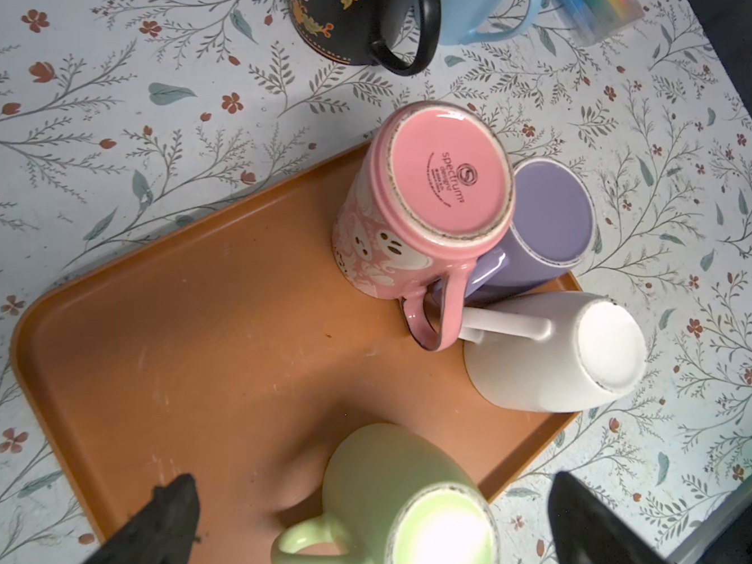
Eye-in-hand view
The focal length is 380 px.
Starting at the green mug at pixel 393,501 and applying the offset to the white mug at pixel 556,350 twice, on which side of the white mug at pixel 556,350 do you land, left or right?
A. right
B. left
A
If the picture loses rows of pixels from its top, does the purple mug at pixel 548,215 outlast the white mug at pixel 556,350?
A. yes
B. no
B
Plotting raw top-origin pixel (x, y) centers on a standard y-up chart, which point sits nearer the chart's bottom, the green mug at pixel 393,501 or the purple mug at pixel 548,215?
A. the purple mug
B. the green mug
A
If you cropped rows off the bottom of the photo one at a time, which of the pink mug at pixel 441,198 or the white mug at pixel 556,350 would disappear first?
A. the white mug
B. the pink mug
A
